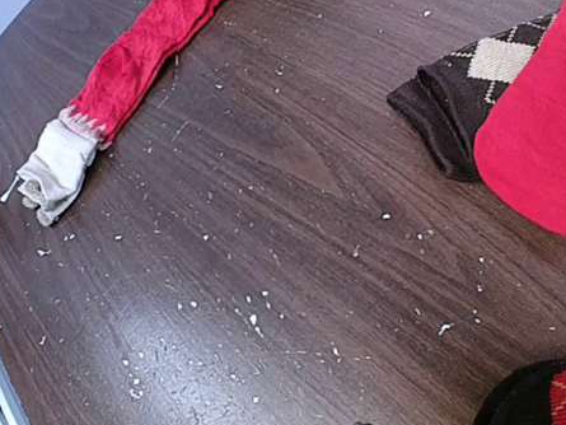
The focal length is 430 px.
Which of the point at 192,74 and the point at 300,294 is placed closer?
the point at 300,294

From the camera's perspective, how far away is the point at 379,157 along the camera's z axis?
0.242m

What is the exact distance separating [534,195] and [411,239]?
0.224ft

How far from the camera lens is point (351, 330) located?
21.2 cm

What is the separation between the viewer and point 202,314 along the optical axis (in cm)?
24.4

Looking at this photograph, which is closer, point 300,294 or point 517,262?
point 517,262

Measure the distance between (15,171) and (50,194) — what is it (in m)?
0.107

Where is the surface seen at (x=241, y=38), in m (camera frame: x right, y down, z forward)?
(-0.031, -0.136, 0.320)

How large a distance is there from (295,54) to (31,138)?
0.921 feet

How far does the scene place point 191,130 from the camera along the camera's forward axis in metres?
0.300

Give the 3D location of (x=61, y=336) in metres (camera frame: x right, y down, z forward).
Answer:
(-0.159, 0.090, 0.275)

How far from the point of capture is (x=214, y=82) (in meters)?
0.311

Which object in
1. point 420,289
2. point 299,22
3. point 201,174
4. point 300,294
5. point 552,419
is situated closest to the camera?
point 552,419

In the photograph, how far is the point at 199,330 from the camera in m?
0.241

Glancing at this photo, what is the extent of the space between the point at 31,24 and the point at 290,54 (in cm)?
44.2

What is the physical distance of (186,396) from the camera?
0.227m

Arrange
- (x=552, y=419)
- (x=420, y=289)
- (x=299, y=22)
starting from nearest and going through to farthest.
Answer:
(x=552, y=419)
(x=420, y=289)
(x=299, y=22)

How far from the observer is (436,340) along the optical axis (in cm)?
19.6

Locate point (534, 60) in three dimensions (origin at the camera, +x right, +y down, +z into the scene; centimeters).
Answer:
(14.8, -8.7, 21.2)

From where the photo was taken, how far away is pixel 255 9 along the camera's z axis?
0.327 meters

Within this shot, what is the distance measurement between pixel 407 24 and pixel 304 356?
0.222 metres

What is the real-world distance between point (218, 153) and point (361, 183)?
0.329 feet

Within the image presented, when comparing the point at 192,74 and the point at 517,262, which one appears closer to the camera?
the point at 517,262
